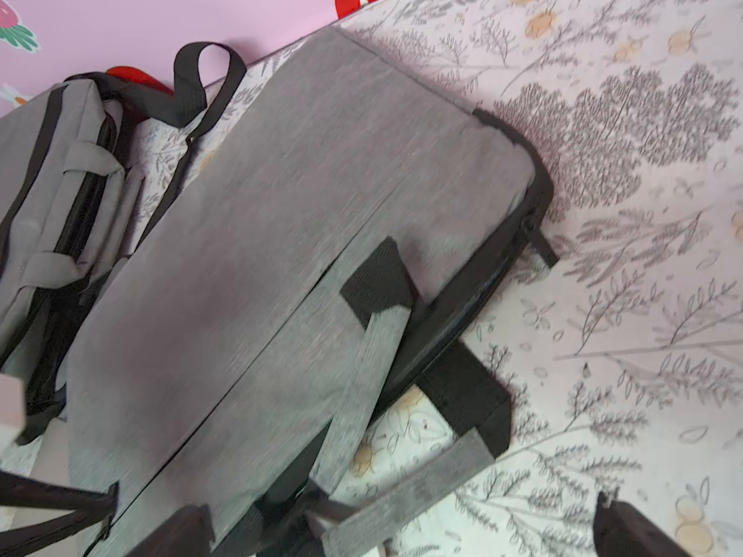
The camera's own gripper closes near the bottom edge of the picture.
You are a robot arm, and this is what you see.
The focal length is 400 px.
Please say if the grey laptop bag at pixel 295,298 is on the left or right of the tool.
Answer:
left
Approach-axis distance from fingertips to the grey laptop bag at pixel 295,298, please. Use inches. Number only.
Answer:
7.1
